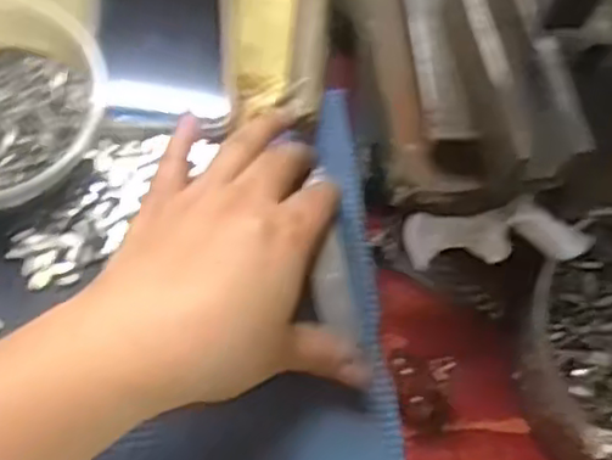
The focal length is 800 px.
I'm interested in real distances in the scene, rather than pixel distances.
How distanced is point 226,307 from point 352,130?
0.564 ft

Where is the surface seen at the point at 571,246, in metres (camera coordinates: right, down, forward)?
(0.112, 0.008, 0.359)

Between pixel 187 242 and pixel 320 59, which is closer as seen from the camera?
pixel 187 242

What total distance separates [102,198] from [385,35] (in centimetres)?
15.2

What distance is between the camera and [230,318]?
292mm

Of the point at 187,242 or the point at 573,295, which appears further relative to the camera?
the point at 573,295

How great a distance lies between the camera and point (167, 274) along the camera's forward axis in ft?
0.947

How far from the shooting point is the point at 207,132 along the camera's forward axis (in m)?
0.385

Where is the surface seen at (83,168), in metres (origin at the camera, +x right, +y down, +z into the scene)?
(-0.110, -0.030, 0.388)

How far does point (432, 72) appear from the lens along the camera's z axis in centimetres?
35.1

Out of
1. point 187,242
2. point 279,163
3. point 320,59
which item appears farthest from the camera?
point 320,59

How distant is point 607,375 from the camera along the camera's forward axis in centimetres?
36.2

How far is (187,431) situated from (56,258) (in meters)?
0.106

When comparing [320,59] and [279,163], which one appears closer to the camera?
[279,163]

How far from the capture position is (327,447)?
348 millimetres

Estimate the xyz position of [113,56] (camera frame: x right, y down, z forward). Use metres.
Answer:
(-0.193, -0.173, 0.797)

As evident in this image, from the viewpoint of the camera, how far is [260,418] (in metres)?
0.344

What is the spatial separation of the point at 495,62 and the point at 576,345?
135mm

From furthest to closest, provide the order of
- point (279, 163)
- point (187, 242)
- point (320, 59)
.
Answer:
1. point (320, 59)
2. point (279, 163)
3. point (187, 242)

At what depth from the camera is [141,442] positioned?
12.75 inches

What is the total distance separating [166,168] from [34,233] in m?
0.078

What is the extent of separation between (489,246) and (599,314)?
5.7 centimetres

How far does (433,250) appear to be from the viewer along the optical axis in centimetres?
38.3
